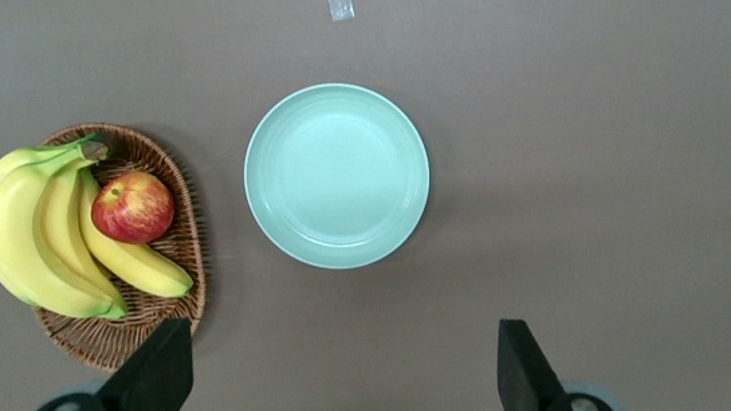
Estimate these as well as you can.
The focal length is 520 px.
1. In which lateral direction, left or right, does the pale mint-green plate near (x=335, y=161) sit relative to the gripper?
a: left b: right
a
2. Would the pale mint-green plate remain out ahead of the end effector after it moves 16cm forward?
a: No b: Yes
b
